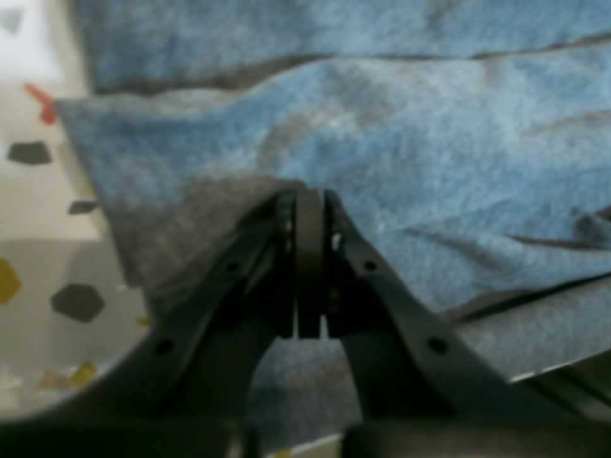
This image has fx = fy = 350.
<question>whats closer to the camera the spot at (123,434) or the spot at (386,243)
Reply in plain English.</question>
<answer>Pretty sure it's the spot at (123,434).</answer>
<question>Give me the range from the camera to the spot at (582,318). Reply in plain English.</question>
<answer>I'd say 16.8 cm.</answer>
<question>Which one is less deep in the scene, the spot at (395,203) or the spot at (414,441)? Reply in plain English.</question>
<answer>Going with the spot at (414,441).</answer>
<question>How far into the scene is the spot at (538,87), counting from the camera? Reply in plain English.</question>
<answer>Roughly 15.4 cm from the viewpoint.</answer>
